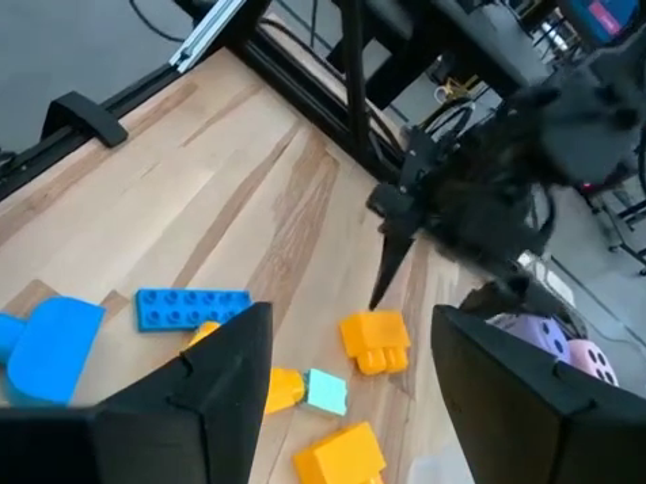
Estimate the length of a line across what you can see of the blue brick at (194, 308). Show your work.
Actual size ≈ 3.0 cm
Opposite edges: (194, 290), (194, 328)
Apparent size = 328 - 290 = 38 px
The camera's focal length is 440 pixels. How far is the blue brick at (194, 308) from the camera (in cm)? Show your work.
Depth = focal length * actual size / apparent size = 440 * 3.0 / 38 = 34.7 cm
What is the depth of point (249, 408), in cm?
8.3
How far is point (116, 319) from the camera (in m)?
0.319
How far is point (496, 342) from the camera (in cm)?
8.2
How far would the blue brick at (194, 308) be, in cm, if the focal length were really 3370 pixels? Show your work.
Depth = focal length * actual size / apparent size = 3370 * 3.0 / 38 = 266.1 cm
